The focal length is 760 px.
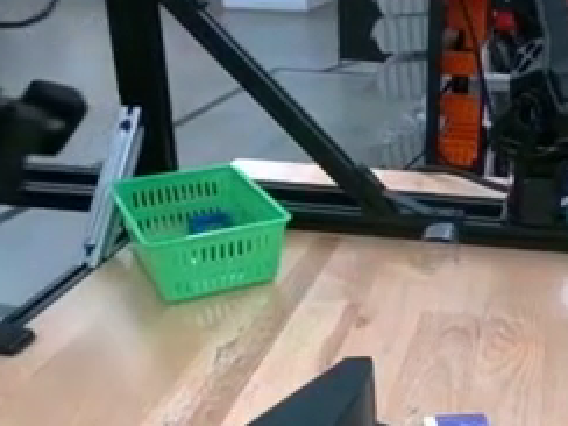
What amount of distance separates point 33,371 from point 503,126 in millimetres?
402

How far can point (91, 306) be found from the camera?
60.4 centimetres

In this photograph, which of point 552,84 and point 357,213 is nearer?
point 552,84

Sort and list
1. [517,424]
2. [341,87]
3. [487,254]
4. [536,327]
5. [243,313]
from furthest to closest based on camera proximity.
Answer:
[341,87], [487,254], [243,313], [536,327], [517,424]

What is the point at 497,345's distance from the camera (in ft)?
1.66

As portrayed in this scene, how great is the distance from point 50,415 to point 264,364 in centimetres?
13.0

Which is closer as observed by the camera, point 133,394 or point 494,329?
point 133,394

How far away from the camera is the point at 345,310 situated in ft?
1.86

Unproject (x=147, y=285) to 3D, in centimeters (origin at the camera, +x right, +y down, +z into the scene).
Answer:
(-10.4, 5.9, 63.2)

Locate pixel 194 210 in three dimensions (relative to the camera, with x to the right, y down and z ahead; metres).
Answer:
(-0.077, -0.001, 0.717)

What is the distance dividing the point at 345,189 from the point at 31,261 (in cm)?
212.4

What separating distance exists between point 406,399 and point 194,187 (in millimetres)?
328

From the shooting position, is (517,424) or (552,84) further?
(552,84)

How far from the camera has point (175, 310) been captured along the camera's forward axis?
23.12 inches

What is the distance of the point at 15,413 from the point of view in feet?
1.59

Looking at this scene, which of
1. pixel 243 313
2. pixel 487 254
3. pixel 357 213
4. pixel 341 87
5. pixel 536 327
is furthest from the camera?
pixel 341 87

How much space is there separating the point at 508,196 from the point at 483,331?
18.1cm

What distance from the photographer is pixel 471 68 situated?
2641 mm

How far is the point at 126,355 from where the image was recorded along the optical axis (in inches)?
21.11

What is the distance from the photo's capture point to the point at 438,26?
2.65 m

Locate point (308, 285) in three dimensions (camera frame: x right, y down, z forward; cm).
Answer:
(2.2, 5.8, 61.3)

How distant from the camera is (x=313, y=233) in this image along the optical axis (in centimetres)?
70.6

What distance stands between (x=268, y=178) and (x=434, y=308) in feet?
0.97
